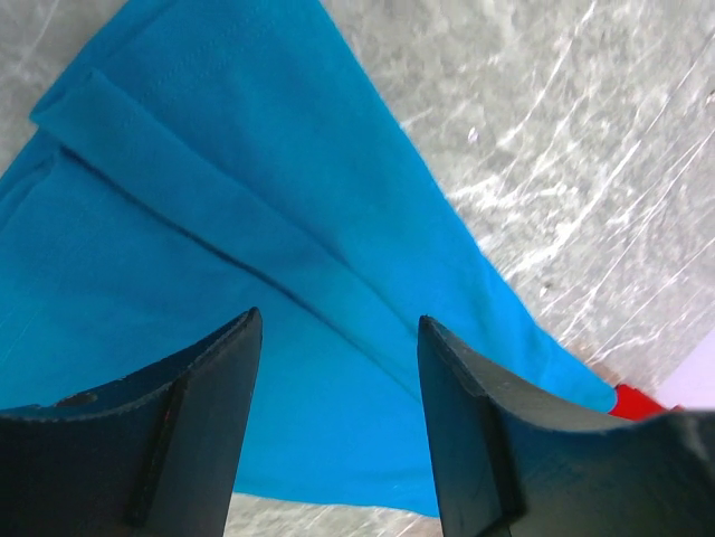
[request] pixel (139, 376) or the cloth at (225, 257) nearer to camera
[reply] Pixel (139, 376).
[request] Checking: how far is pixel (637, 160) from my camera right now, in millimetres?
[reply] 325mm.
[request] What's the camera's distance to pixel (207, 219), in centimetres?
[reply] 16.8cm.
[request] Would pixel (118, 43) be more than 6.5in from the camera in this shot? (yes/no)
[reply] No.
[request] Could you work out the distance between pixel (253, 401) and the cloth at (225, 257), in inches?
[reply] 3.6in.
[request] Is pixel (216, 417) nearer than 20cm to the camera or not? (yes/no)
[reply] Yes.
